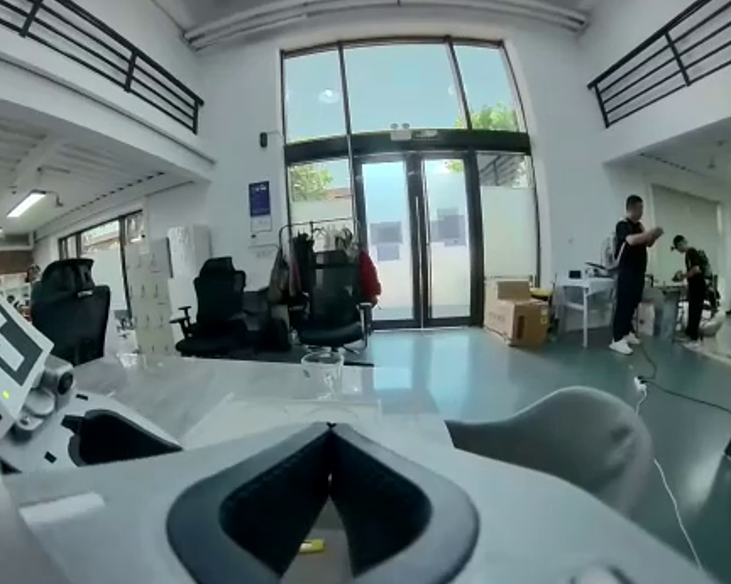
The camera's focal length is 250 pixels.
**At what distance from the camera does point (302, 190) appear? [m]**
3.211m.

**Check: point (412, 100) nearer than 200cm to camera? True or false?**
False.

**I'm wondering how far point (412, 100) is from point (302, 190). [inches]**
76.8in.

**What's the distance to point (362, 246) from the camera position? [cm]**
326.7cm.

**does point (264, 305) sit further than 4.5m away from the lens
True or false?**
False.

